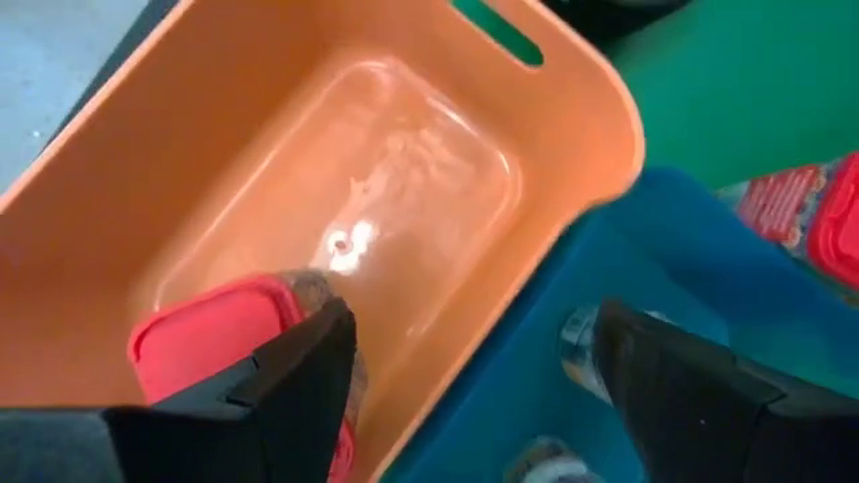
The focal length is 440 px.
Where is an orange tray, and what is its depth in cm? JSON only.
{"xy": [564, 121], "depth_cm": 17.4}
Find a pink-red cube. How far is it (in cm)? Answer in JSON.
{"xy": [215, 336], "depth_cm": 11.1}
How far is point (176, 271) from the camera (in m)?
0.197
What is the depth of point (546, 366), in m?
0.213
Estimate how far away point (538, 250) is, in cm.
16.0
